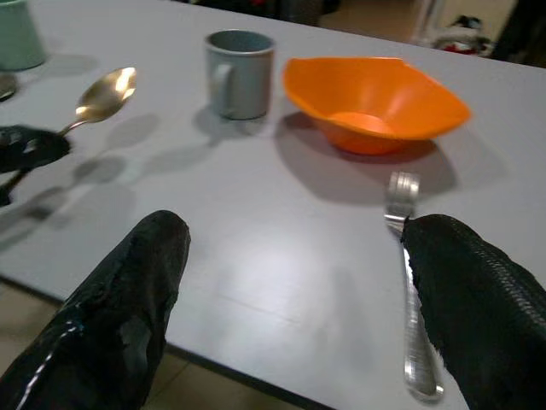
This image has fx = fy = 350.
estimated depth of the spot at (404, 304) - 24.6cm
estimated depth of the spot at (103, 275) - 6.5cm
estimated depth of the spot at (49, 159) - 27.1cm
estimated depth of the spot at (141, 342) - 6.6cm
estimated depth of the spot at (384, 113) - 42.7cm
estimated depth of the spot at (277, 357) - 21.4cm
